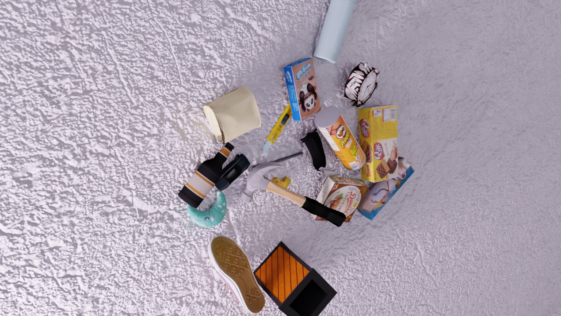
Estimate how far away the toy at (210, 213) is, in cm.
105.7
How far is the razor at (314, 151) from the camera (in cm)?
116.6
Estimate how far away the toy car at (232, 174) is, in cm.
105.7
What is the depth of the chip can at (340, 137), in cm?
116.7
